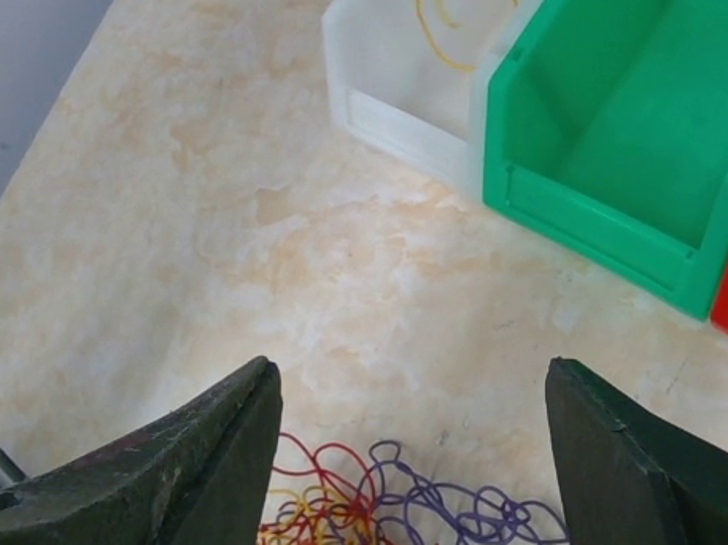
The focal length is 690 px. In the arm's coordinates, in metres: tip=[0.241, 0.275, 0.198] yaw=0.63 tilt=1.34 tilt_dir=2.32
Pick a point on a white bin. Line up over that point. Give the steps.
White bin: at (402, 75)
Spot straight below the gripper: (616, 483)
Gap right in the image ≈ -0.095 m
Gap up in the image ≈ 0.241 m
Image right, in the arm's axes = (cos(yaw), sin(yaw)) = (cos(0.63), sin(0.63)) = (0.808, 0.589)
Image up, in the arm's axes = (-sin(yaw), cos(yaw)) = (-0.589, 0.808)
Move = gap right · image right + gap up · image up = -0.095 · (0.808, 0.589) + 0.241 · (-0.589, 0.808) = (-0.219, 0.139) m
New position = tip + move = (0.241, 0.275) + (-0.219, 0.139) = (0.022, 0.414) m
Length of the move = √((-0.219)² + 0.139²) = 0.259 m
Lined up to begin with (within 0.02 m)? 0.259 ≥ 0.02, so no
